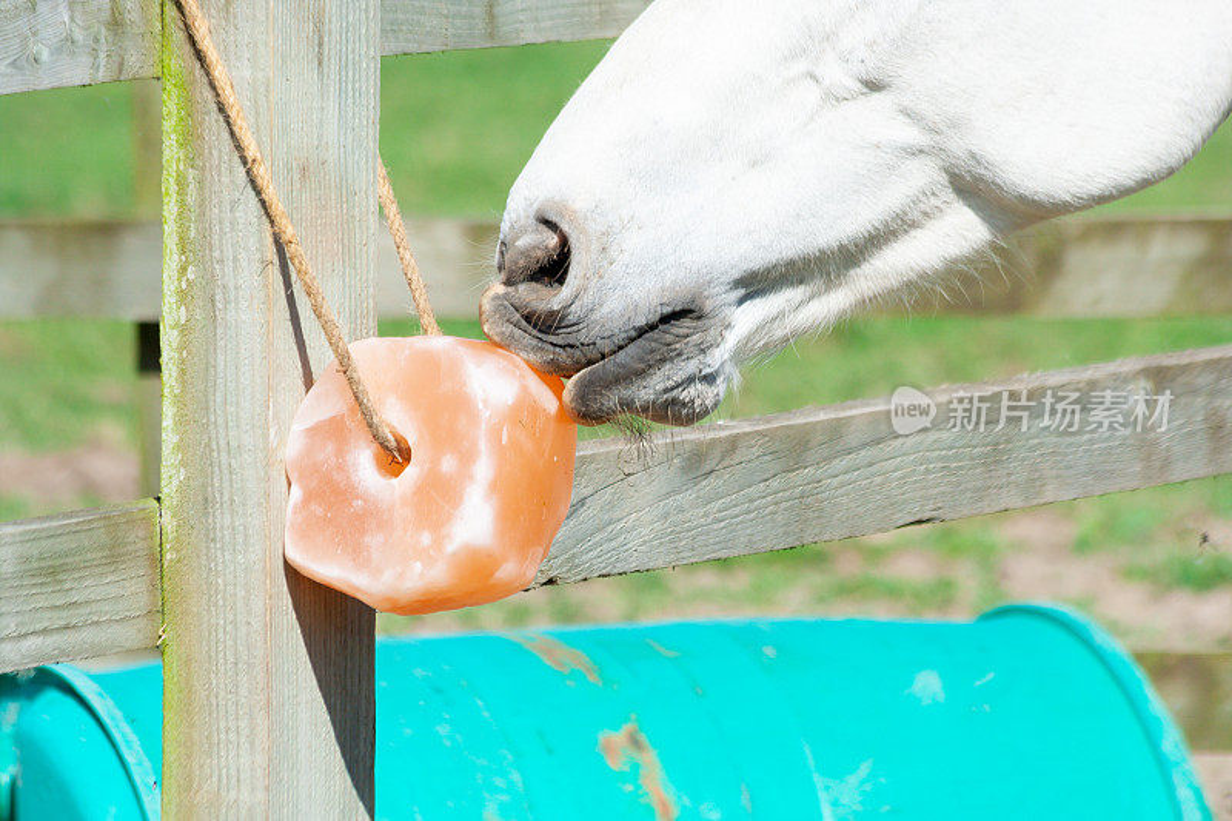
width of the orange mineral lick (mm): 160
